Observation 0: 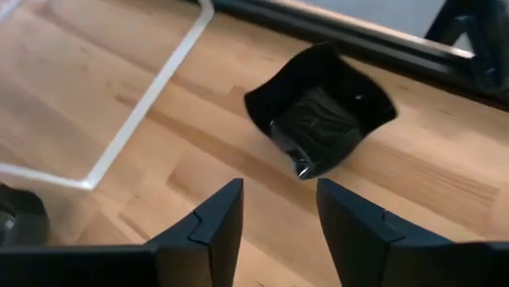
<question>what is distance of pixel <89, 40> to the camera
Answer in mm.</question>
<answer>319 millimeters</answer>
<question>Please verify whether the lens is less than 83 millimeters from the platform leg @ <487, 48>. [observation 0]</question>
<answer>No</answer>
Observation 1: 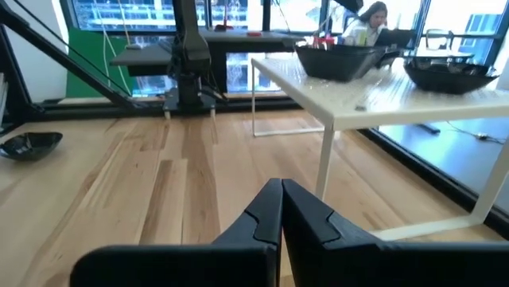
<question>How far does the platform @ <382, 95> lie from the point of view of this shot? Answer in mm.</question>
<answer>254 millimeters</answer>
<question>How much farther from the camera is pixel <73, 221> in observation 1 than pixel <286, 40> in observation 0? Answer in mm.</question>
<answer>45 millimeters</answer>
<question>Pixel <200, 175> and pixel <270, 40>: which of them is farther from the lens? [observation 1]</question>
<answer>Pixel <270, 40></answer>
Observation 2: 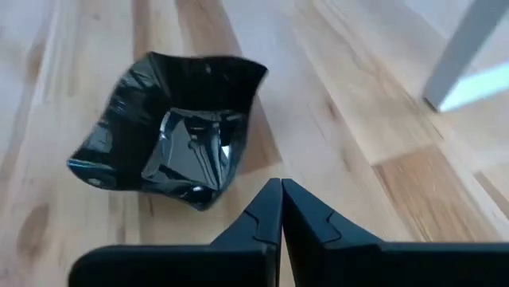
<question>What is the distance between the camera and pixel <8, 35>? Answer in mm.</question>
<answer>272 millimeters</answer>
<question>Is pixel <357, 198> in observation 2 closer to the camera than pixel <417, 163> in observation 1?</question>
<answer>Yes</answer>
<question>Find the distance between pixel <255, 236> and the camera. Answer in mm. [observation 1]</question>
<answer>61 millimeters</answer>
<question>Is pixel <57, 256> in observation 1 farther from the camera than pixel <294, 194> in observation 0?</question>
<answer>Yes</answer>
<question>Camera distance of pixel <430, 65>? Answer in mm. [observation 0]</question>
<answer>210 millimeters</answer>
